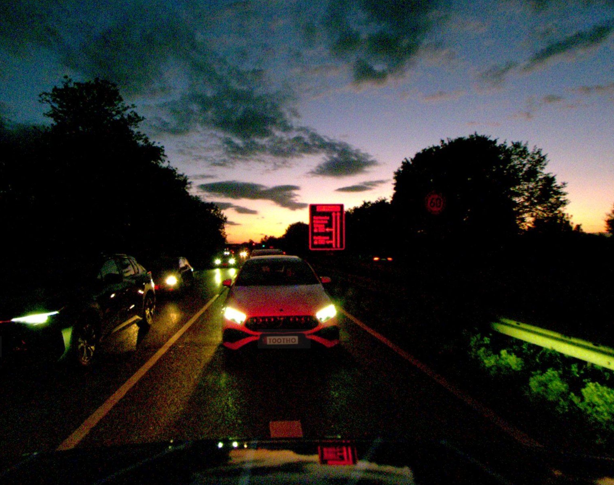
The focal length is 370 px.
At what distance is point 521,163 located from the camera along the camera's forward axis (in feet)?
109

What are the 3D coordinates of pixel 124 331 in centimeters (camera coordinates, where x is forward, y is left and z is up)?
(603, 324, -156)

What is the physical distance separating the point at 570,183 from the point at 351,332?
3069cm

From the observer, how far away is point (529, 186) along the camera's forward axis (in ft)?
100

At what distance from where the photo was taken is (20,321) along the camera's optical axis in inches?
153

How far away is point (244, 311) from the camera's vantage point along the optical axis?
17.3 feet

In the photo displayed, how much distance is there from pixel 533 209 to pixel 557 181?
3510mm

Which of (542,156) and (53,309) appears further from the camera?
(542,156)

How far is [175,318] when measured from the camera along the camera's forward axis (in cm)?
895

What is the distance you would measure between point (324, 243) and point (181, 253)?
4165 cm

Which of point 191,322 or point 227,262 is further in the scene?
point 227,262

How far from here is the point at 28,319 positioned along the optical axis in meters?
3.96

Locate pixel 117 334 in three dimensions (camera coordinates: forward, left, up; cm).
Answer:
(569, 319, -154)

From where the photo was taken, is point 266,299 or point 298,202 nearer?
point 266,299

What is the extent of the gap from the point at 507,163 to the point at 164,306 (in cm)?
2995

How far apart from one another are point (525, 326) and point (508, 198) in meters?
28.8

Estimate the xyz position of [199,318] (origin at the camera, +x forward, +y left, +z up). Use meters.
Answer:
(8.91, 2.76, -1.92)

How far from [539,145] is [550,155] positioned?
1.69 m

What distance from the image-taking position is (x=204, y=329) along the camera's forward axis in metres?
7.71

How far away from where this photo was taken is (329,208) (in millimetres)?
26794

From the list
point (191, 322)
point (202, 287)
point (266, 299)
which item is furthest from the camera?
point (202, 287)

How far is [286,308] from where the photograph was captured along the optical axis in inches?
212

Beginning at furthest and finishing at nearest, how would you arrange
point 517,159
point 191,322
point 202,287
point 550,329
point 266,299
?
point 517,159 → point 202,287 → point 191,322 → point 266,299 → point 550,329
